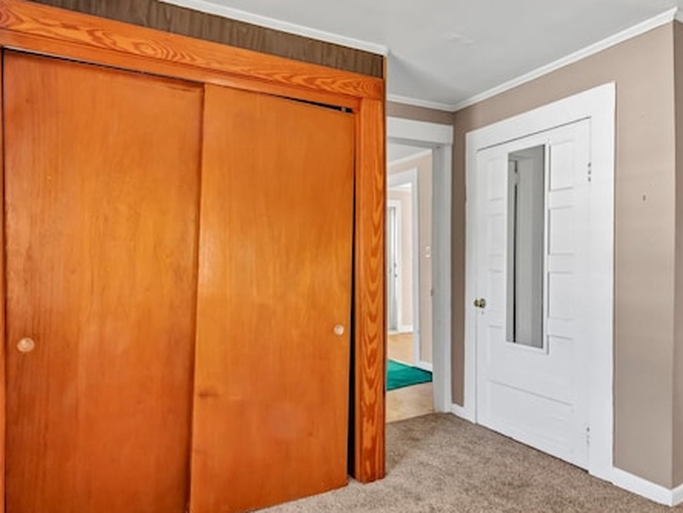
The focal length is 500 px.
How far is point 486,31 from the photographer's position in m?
2.60

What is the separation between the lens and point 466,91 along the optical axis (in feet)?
11.4

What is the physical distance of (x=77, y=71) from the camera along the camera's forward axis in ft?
6.88

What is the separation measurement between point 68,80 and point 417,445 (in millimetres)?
2709

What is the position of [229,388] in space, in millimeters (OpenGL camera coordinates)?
(-513, -613, -2313)

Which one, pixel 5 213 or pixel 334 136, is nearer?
pixel 5 213

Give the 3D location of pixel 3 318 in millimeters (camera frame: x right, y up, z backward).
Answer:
(-1277, -236, -1940)

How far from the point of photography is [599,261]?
2.67m

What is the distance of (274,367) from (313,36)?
5.51 ft

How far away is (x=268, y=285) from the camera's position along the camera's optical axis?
95.0 inches

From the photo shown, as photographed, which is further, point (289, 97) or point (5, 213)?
point (289, 97)

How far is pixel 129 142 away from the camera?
2.18m

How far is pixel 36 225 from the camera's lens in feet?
6.63

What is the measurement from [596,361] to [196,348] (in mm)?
2093

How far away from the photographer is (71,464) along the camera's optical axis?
2.07 meters

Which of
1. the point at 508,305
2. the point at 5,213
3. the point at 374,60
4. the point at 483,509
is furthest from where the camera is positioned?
the point at 508,305

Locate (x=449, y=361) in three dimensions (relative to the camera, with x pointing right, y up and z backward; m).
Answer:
(0.85, -0.82, -3.86)

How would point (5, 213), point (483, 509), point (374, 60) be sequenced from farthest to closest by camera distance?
1. point (374, 60)
2. point (483, 509)
3. point (5, 213)

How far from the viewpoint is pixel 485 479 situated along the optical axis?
2.65 meters

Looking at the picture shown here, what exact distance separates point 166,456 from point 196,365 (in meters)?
0.43

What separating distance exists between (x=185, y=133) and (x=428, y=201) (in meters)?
3.50

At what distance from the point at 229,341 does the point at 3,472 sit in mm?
967
